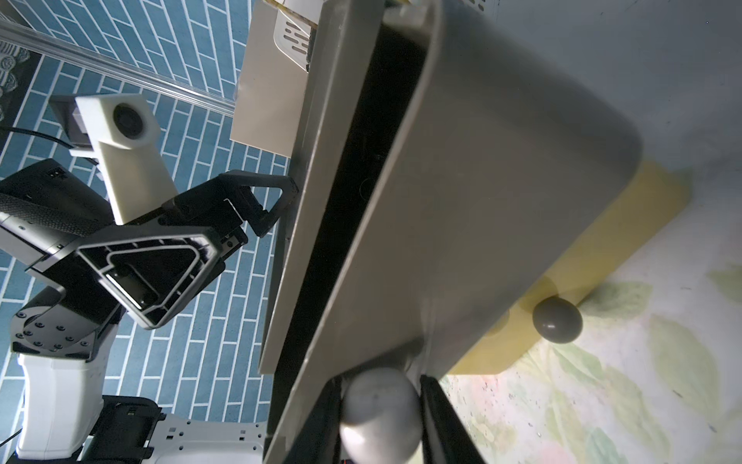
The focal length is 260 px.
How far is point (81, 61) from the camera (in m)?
0.671
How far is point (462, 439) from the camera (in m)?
0.065
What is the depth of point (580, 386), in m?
0.193
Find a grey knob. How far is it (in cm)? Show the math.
Pixel: (557, 318)
Opposite edges: (547, 339), (567, 300)
Size in pixels = √((567 - 547)² + (339 - 300)²) = 44 px
True size ≈ 2.8 cm
Depth = focal length · true size / size in pixels = 260 · 2.8 / 44 = 16.5 cm
